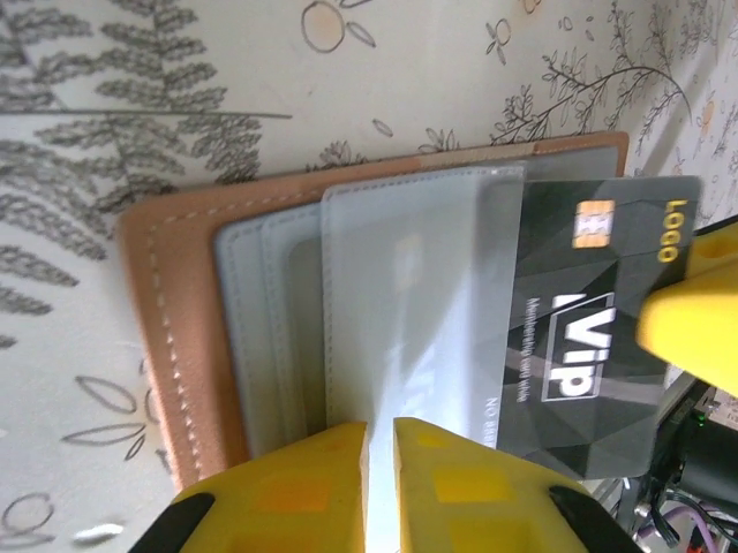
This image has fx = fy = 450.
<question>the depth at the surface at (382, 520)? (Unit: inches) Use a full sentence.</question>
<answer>The surface at (382, 520) has a depth from the camera of 4.2 in.</answer>
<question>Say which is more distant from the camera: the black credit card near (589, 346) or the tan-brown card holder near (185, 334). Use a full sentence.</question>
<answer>Of the black credit card near (589, 346) and the tan-brown card holder near (185, 334), the one farther from the camera is the black credit card.</answer>
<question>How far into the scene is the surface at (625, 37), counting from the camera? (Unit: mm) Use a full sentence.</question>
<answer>The range from the camera to the surface at (625, 37) is 147 mm.</answer>
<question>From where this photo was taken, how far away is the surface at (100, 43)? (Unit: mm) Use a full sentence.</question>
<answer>Looking through the camera, the surface at (100, 43) is about 56 mm away.</answer>
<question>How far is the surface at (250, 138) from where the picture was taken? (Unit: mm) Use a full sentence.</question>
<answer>The distance between the lens and the surface at (250, 138) is 72 mm.</answer>
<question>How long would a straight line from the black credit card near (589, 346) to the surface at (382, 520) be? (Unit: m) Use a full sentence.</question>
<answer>The Euclidean distance from the black credit card near (589, 346) to the surface at (382, 520) measures 0.068 m.</answer>
